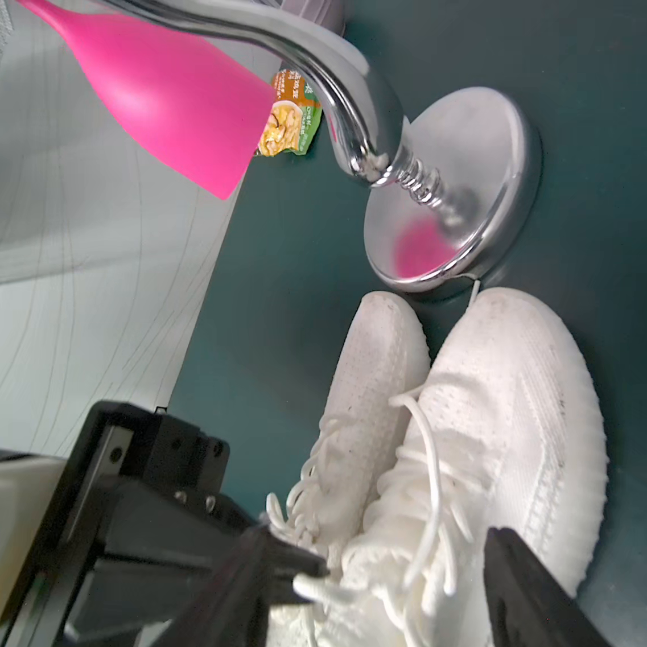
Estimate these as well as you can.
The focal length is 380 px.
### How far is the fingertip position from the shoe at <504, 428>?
About 10.2 centimeters straight-line.

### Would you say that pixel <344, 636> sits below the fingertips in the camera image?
Yes.

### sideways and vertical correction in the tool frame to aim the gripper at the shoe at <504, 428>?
Go 6.2 centimeters right and 2.5 centimeters down.

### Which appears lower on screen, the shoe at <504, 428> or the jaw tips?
The jaw tips are lower in the picture.

